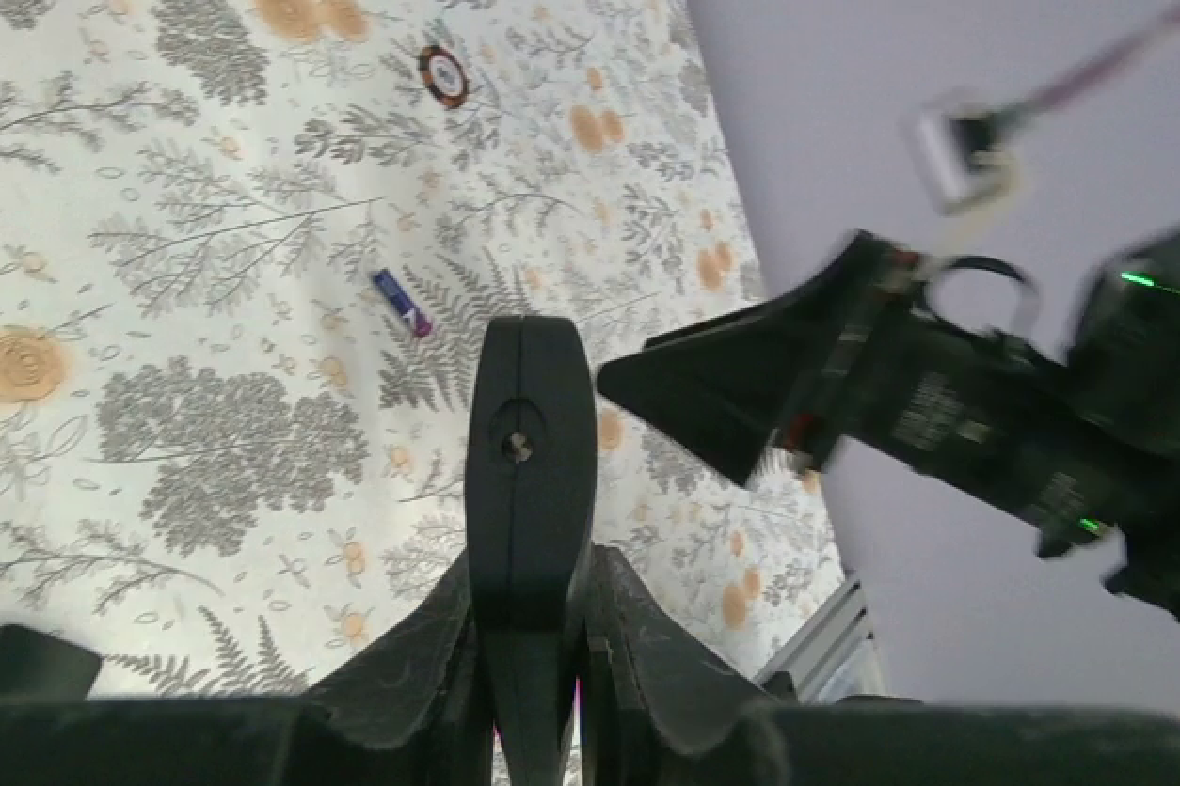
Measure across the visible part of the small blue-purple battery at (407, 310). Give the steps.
Actual size ≈ 4.5 cm
Opposite edges: (376, 271), (427, 334)
Size in the image = sqrt((427 - 376)^2 + (334 - 271)^2) = 81 px
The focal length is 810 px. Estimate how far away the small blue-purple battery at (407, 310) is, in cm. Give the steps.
Depth = focal length * actual size / size in the image = 810 * 4.5 / 81 = 45.0 cm
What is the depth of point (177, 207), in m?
0.370
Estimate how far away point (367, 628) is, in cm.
41.0
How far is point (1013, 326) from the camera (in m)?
0.732
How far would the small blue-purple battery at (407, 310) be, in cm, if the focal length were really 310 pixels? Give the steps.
Depth = focal length * actual size / size in the image = 310 * 4.5 / 81 = 17.2 cm
